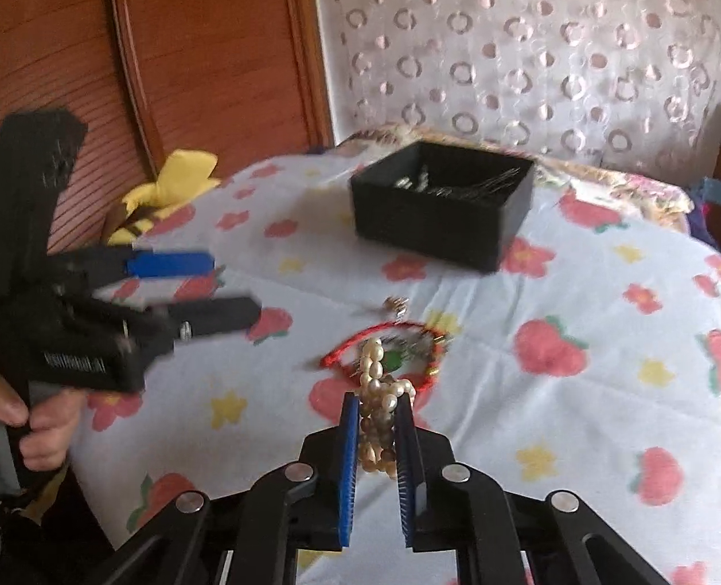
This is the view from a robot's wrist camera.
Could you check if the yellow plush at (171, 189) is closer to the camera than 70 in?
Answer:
yes
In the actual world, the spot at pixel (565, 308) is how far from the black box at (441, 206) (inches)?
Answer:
4.5 in
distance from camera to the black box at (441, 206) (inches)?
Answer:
9.5 in
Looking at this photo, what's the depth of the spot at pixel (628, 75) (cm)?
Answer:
118.7 cm
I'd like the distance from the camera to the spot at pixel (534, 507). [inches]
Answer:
2.4 in
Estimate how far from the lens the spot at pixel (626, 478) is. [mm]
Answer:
120 mm
